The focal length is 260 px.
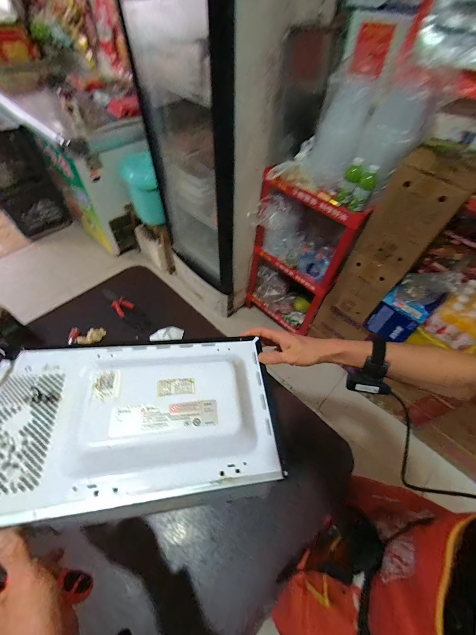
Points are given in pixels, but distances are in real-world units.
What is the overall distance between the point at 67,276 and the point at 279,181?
6.186 feet

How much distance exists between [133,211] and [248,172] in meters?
1.068

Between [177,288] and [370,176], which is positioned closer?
[370,176]

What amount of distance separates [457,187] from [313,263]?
0.567 metres

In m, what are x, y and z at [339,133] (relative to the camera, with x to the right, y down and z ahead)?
(0.390, -0.708, 0.995)

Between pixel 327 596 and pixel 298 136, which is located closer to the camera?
pixel 327 596

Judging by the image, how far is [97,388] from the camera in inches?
14.59

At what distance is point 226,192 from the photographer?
3.741ft

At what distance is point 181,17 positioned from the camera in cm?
79.6

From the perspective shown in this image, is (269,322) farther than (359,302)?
Yes

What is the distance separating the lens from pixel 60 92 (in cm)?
148.0

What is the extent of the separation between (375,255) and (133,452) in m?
1.050

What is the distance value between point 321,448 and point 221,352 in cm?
42.1

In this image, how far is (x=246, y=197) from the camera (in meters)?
1.157

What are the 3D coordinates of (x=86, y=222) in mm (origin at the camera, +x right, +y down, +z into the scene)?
(-1106, -691, 1882)

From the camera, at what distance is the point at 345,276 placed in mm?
1126

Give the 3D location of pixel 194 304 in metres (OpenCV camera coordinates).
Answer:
(-0.325, -0.097, 1.938)

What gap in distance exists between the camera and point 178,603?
1.586 ft

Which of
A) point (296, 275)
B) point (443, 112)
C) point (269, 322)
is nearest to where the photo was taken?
point (443, 112)

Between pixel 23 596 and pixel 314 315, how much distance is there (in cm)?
139.2

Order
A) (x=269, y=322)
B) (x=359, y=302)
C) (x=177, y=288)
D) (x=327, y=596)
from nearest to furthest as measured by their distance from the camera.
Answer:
1. (x=327, y=596)
2. (x=359, y=302)
3. (x=269, y=322)
4. (x=177, y=288)

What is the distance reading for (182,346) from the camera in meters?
0.464

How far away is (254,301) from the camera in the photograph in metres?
1.700
